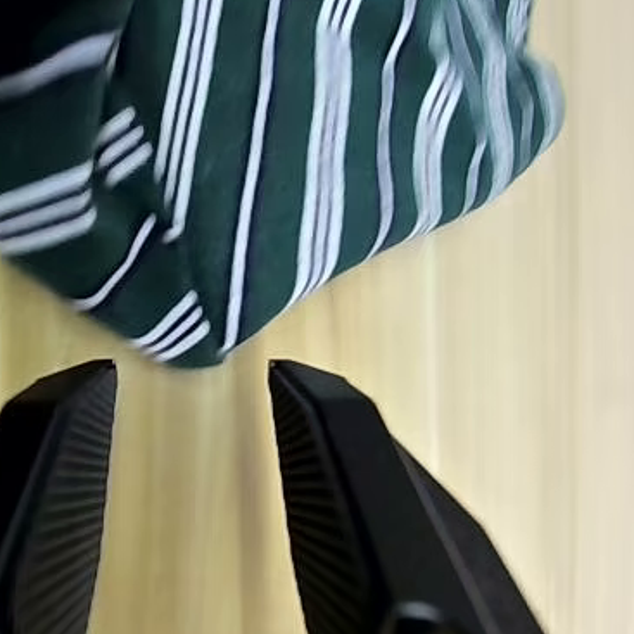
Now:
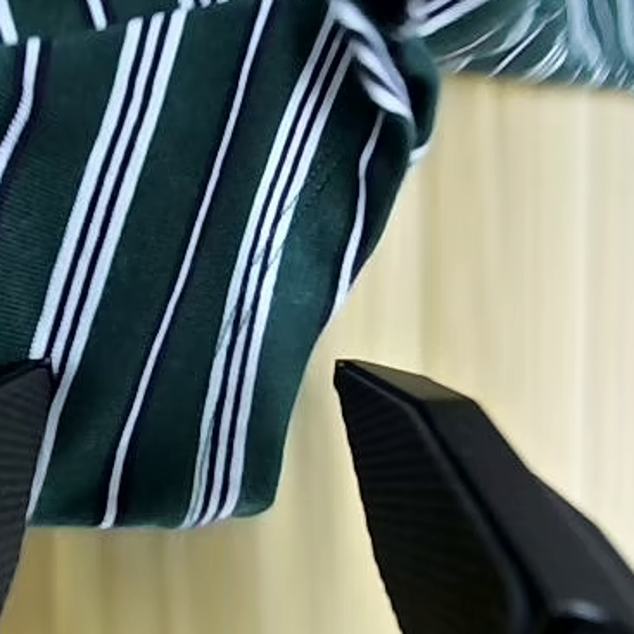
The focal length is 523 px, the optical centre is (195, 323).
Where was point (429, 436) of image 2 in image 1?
on the gripper
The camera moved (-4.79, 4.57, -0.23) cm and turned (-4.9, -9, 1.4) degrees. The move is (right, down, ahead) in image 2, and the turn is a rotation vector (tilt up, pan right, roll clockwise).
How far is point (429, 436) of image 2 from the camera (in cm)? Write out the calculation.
Match in image 1: it moves with the camera, so can't triangulate
Depth ~ 6.7 cm
